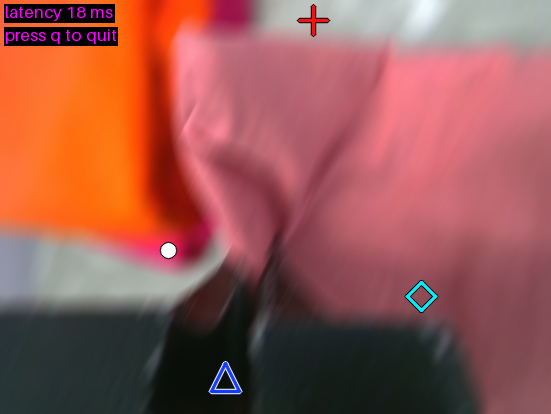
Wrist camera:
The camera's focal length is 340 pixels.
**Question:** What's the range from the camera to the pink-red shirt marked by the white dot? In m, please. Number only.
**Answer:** 0.214

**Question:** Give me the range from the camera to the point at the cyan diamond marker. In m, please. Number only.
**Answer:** 0.157

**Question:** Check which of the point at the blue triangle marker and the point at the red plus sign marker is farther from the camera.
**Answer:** point at the red plus sign marker

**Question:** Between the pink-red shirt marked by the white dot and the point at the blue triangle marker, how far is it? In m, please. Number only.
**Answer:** 0.165

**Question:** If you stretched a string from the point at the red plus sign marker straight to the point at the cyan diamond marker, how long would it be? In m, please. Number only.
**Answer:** 0.155

